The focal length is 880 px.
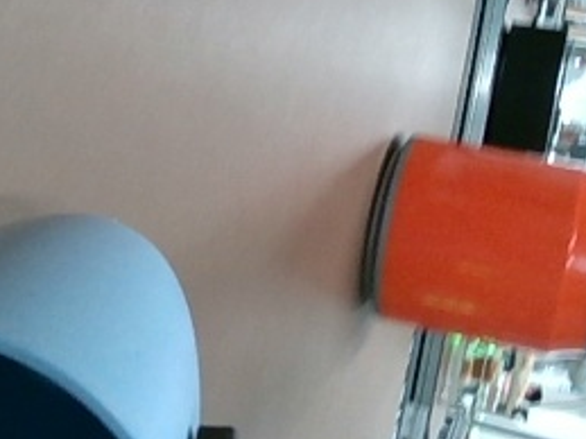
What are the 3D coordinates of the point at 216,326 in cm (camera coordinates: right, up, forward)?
(-3.9, -5.3, 43.9)

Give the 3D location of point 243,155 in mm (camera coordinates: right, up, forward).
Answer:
(-25, 32, 430)

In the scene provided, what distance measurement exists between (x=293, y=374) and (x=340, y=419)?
0.867ft

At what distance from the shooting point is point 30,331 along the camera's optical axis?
12.6 centimetres

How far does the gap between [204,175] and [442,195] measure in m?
0.45

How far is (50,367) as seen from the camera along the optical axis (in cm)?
12.1

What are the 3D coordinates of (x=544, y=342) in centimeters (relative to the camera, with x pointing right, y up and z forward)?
(22.6, -11.1, 81.4)

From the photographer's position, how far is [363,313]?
0.87 metres

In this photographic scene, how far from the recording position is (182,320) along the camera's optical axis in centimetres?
18.2

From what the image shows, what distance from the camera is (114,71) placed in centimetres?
28.6

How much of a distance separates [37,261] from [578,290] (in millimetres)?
689

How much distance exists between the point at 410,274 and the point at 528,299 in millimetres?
104

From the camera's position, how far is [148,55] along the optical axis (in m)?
0.31

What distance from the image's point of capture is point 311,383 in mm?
690

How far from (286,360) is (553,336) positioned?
1.018ft

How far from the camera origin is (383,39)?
2.317ft

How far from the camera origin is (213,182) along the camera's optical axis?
396 mm
